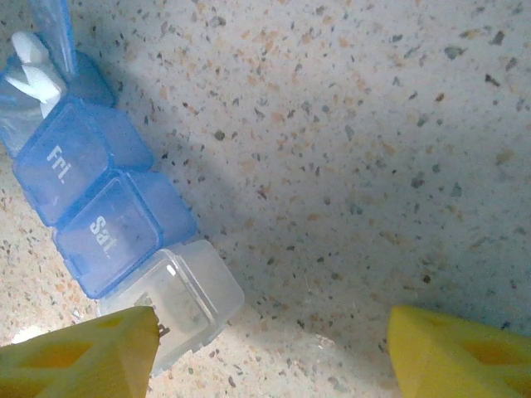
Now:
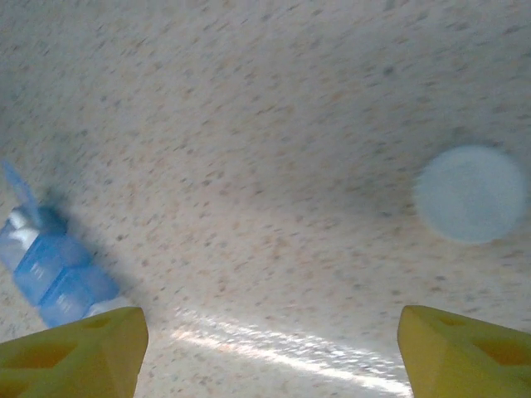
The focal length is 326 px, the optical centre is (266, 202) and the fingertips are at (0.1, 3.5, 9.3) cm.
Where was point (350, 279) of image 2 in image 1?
out of view
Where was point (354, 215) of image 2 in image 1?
out of view
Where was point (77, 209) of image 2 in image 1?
[143, 68]
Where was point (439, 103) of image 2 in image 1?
out of view
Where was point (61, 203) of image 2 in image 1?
[115, 53]
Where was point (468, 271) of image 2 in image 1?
out of view
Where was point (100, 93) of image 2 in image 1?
out of view
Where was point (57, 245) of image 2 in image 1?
[99, 121]
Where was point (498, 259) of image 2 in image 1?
out of view
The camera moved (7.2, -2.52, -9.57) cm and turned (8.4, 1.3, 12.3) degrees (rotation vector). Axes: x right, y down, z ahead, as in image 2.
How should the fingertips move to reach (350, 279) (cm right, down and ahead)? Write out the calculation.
In image 1: out of view, so can't triangulate
Depth ≈ 16.0 cm
Right of the camera = (x - centre x) × depth / focal length = (350 - 266) × 16.0 / 326 = 4.1 cm
Down from the camera = (y - centre y) × depth / focal length = (279 - 202) × 16.0 / 326 = 3.8 cm
From the fingertips = (right, down, depth) - fingertips = (4.1, 3.8, 16.0) - (0.1, 3.5, 9.3) = (4.0, 0.3, 6.7) cm
Between the fingers? no
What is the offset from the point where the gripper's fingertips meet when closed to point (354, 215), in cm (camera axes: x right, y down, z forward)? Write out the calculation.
In image 1: out of view, so can't triangulate
Depth ≈ 16.0 cm
Right of the camera = (x - centre x) × depth / focal length = (354 - 266) × 16.0 / 326 = 4.3 cm
Down from the camera = (y - centre y) × depth / focal length = (215 - 202) × 16.0 / 326 = 0.6 cm
From the fingertips = (right, down, depth) - fingertips = (4.3, 0.6, 16.0) - (0.1, 3.5, 9.3) = (4.2, -2.9, 6.7) cm
Between the fingers? no
